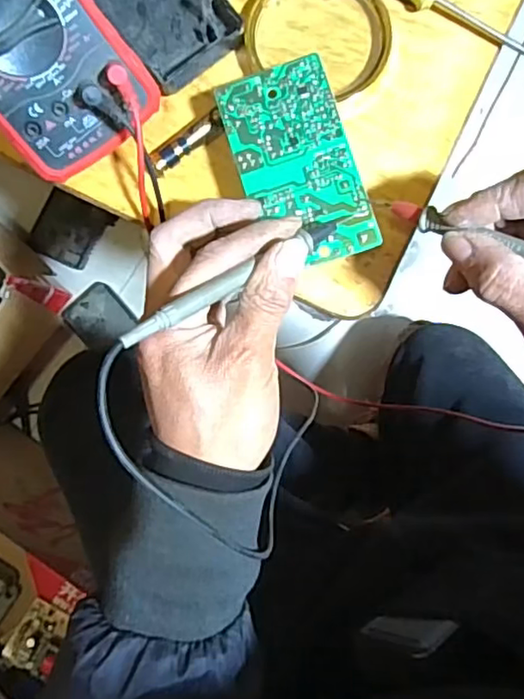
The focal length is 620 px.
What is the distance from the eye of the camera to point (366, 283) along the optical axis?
37.0cm

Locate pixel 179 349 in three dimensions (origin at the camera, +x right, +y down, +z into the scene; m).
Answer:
(-0.039, -0.001, 0.293)

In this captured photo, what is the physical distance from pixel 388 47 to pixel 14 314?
568mm

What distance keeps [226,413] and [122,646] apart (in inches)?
4.40

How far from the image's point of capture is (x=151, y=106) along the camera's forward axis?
34.6cm

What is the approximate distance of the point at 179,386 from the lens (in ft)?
0.947

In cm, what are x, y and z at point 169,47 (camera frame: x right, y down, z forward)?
(-5.8, -19.0, 37.1)

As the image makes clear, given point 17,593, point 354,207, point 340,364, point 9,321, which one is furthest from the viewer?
point 340,364

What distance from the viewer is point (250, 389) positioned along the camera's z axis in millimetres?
291

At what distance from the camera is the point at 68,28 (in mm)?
316

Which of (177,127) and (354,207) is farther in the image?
(177,127)

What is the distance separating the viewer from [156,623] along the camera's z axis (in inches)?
11.65

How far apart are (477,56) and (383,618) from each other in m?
0.360

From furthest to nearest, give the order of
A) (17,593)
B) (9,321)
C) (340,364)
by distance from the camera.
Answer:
(340,364), (9,321), (17,593)

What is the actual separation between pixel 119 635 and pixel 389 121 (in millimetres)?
314

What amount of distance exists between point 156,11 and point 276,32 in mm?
78

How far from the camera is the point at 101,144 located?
0.352 metres

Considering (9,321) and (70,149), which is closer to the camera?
(70,149)

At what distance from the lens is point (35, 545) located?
2.225 feet

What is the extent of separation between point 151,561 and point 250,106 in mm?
242

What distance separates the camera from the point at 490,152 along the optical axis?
893mm

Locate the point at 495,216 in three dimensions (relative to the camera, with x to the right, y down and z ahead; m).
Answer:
(0.108, -0.062, 0.276)

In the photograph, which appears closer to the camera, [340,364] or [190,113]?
[190,113]
